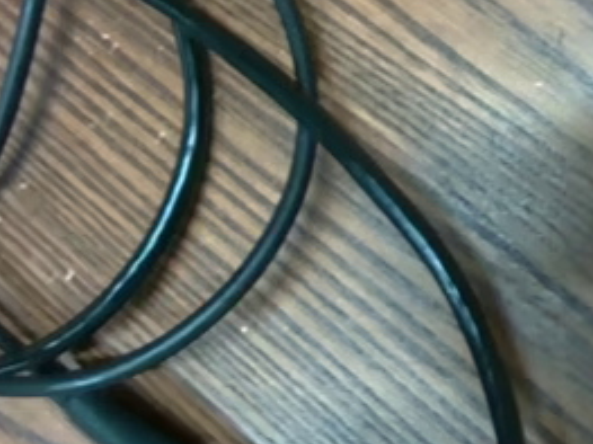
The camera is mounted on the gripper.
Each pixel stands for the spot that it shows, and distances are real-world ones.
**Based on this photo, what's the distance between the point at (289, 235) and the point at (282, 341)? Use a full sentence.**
The point at (289, 235) and the point at (282, 341) sit about 2 centimetres from each other.

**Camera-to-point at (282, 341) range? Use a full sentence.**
The camera is separated from the point at (282, 341) by 14 centimetres.

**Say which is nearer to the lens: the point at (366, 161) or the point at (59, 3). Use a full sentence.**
Between the point at (366, 161) and the point at (59, 3), the lens is nearest to the point at (366, 161).

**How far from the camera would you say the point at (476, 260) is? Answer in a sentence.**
The camera's distance to the point at (476, 260) comes out to 13 centimetres.

